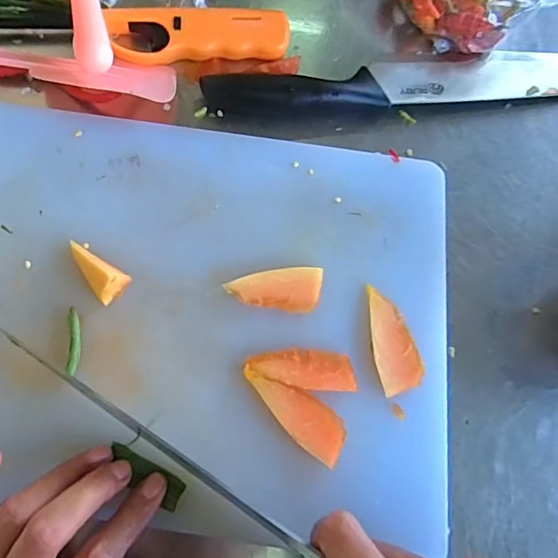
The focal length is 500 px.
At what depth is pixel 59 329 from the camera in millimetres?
269

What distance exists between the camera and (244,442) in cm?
28.0

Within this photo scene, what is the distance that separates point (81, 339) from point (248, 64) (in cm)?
21.4

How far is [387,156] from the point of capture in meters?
0.330

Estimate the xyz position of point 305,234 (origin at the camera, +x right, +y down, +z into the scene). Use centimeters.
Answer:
(1.4, -2.8, 30.8)

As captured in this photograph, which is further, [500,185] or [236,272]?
[500,185]

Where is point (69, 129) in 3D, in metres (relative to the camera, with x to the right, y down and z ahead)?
(-0.134, -0.096, 0.294)

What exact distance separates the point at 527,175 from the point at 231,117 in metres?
0.199

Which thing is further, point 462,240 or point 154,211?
point 462,240

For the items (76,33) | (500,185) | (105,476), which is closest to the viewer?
(105,476)

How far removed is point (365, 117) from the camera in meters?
0.343

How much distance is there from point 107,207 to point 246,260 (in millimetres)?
91

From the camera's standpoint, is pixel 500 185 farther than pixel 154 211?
Yes

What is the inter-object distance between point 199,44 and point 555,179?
0.252m

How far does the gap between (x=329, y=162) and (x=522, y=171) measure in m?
0.131

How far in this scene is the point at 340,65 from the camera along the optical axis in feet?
1.128

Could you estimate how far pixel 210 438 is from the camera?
27.8cm

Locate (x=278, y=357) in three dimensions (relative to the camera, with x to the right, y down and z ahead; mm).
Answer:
(-2, 42, 288)

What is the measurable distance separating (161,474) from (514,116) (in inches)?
12.65

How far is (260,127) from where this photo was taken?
33.1 cm

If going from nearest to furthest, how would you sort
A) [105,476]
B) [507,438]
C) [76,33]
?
[105,476], [76,33], [507,438]

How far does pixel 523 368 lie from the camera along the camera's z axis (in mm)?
326

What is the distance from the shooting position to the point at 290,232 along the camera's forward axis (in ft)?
1.008
